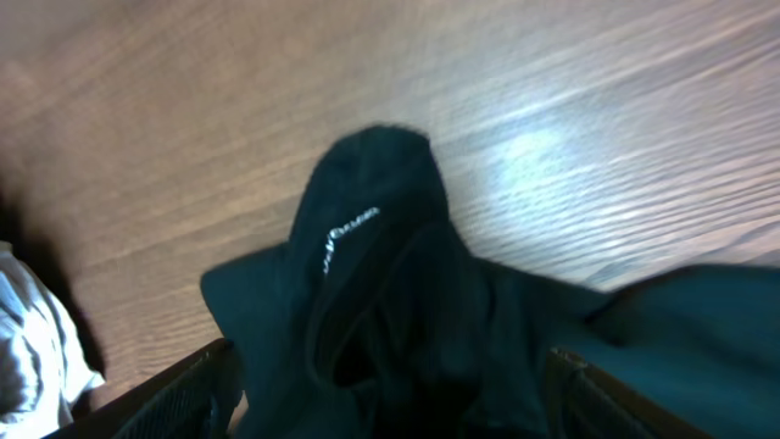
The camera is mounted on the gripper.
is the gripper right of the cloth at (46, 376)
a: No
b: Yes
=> b
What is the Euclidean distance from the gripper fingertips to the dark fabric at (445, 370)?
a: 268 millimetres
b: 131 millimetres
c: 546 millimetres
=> b
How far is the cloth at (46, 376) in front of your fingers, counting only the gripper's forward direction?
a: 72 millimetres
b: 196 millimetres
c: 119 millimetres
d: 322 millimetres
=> c
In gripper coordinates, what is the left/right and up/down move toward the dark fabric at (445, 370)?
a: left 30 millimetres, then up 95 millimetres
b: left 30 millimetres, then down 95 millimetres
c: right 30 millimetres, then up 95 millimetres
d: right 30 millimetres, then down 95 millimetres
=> d
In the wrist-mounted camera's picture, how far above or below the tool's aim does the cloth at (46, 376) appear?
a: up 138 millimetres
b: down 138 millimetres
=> b
